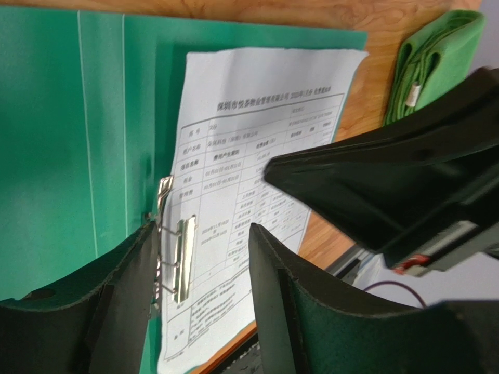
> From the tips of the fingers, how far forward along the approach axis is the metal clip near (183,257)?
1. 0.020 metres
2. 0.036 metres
2. 0.036 metres
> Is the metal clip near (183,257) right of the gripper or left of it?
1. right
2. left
2. left
